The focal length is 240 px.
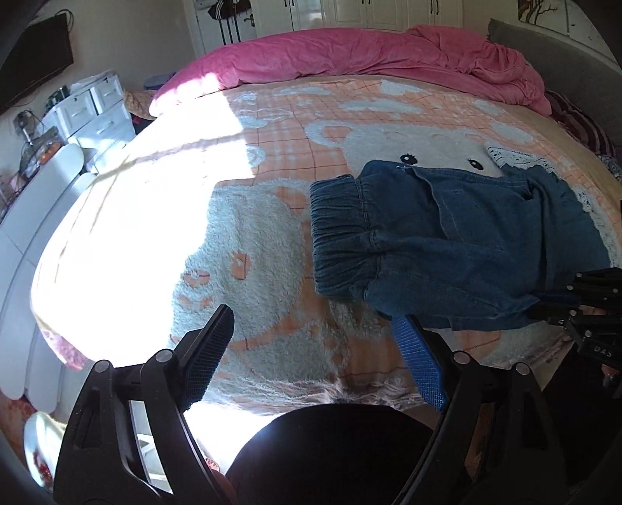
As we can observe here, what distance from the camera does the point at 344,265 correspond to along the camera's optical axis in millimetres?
165

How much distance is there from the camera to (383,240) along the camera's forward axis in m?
0.162

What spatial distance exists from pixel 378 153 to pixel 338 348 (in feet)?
0.852

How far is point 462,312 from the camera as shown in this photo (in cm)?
13.6

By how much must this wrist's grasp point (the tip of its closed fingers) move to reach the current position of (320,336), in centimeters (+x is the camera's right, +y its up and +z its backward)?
(0.8, -3.1, -3.9)

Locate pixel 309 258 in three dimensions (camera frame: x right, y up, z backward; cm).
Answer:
(-0.1, -0.9, -20.2)

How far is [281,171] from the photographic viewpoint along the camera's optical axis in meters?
0.290

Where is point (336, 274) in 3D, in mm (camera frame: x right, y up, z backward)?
(18, -19, -165)

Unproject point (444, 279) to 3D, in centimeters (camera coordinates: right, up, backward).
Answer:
(9.2, -2.2, -14.4)

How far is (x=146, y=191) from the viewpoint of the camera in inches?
11.81

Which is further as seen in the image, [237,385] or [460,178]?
[460,178]

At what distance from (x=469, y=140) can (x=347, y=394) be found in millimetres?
443

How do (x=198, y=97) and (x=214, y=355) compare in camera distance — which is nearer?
(x=214, y=355)

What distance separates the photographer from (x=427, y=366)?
2.86 inches

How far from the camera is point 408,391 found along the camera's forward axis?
0.497 ft

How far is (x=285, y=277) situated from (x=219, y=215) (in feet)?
0.357

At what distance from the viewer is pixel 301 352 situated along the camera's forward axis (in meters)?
0.165

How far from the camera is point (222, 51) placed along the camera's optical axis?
0.634 m

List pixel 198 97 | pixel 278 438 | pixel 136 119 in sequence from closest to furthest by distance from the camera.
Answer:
pixel 278 438 → pixel 198 97 → pixel 136 119

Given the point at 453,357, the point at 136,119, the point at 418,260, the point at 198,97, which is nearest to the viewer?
the point at 453,357

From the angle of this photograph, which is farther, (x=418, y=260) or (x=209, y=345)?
(x=418, y=260)

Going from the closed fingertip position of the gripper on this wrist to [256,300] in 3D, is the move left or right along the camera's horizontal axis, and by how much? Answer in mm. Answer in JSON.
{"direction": "left", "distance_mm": 43}

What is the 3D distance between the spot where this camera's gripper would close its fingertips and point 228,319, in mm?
46

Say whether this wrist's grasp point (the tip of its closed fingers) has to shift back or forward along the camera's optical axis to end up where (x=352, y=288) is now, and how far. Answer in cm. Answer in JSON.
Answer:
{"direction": "forward", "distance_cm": 3.2}

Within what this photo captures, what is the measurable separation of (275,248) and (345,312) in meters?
0.081

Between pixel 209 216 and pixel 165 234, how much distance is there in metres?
0.058

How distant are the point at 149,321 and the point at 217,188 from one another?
0.177 metres
